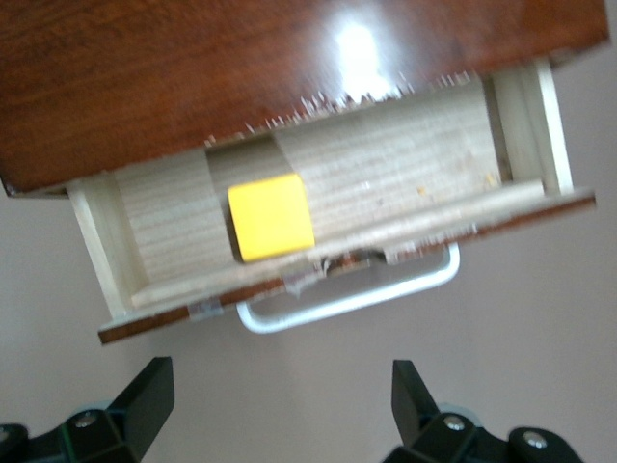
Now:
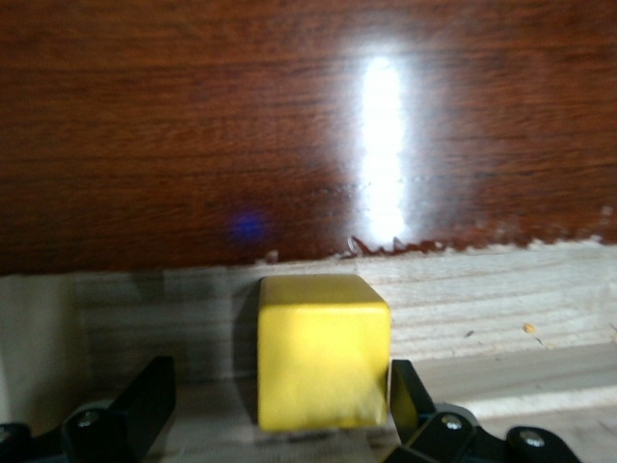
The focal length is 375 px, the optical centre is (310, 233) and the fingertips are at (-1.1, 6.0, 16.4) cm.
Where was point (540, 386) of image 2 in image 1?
[419, 215]
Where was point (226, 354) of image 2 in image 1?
[225, 241]
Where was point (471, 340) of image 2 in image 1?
[384, 207]
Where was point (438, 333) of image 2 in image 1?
[359, 205]
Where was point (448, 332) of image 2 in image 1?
[366, 203]
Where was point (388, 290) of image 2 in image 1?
[318, 183]
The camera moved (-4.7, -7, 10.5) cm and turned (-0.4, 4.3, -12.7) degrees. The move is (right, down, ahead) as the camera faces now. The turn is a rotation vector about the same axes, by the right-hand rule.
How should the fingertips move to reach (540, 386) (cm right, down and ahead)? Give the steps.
Match in image 1: (419, 215)
Lens distortion: small
Corrected for the turn = (419, 215) rotated by (0.4, -4.3, 12.7) degrees = (391, 234)
Parallax in y = 234 - 386 = -152 px
Pixels from centre = 234 - 233 = 1 px
Depth = (focal length * move down - pixels from centre * move ahead) / parallax = (375 * (-7) - 1 * 10.5) / (-152) = (-2625 - 10.5) / (-152) = -2635.5 / (-152) = 17.3 cm
Right of the camera ≈ 10.7 cm
Down from the camera ≈ 7.2 cm
From the fingertips = (right, down, depth) - fingertips = (10.7, 7.2, 17.3) - (-1.1, 6.0, 16.4) = (11.8, 1.2, 0.9) cm
If I closed now, would that point be between the fingertips? no
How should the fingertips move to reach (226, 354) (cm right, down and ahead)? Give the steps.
Match in image 1: (225, 241)
Lens distortion: small
Corrected for the turn = (225, 241) rotated by (0.4, -4.3, 12.7) degrees = (196, 216)
Parallax in y = 216 - 354 = -138 px
Pixels from centre = 216 - 233 = -17 px
Depth = (focal length * move down - pixels from centre * move ahead) / parallax = (375 * (-7) - (-17) * 10.5) / (-138) = (-2625 - (-178.5)) / (-138) = -2446.5 / (-138) = 17.7 cm
Right of the camera = (x - centre x) * depth / focal length = (226 - 310) * 17.7 / 375 = -4.0 cm
Down from the camera = (y - centre y) * depth / focal length = (354 - 233) * 17.7 / 375 = 5.7 cm
From the fingertips = (right, down, depth) - fingertips = (-4.0, 5.7, 17.7) - (-1.1, 6.0, 16.4) = (-2.9, -0.3, 1.3) cm
If I closed now, would that point be between the fingertips? maybe
